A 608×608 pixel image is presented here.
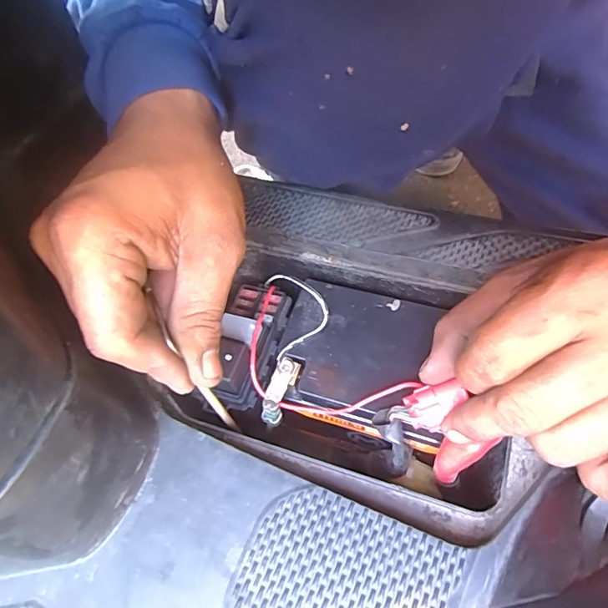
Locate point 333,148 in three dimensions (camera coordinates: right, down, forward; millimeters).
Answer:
(12, -64, 192)

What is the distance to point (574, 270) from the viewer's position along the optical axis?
0.150 m

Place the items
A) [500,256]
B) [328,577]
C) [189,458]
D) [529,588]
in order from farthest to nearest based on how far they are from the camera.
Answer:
[500,256] > [189,458] > [328,577] > [529,588]

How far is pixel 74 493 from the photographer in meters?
0.169

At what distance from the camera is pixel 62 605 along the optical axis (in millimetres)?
180

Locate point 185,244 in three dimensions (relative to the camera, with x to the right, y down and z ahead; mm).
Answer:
(-47, -24, 186)

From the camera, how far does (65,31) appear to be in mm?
243

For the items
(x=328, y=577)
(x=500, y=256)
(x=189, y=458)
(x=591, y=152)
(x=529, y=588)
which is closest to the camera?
(x=529, y=588)

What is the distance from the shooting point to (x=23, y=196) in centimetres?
25.6

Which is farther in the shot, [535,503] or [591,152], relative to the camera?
[591,152]

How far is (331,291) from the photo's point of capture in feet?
0.870

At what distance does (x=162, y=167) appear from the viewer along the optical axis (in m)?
0.177

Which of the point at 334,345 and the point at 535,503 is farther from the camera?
the point at 334,345

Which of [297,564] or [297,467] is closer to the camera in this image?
[297,564]

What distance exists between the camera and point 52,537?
16.8 centimetres

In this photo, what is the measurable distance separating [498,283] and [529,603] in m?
0.117

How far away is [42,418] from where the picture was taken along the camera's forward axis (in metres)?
0.152

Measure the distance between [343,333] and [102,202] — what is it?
13.7cm

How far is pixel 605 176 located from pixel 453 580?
14.24 inches

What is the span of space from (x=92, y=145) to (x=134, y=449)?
19.0 cm

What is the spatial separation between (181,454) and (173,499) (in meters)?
0.019

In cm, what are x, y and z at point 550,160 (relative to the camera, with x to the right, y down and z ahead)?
(20.6, -12.0, 39.3)

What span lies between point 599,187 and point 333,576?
0.382m
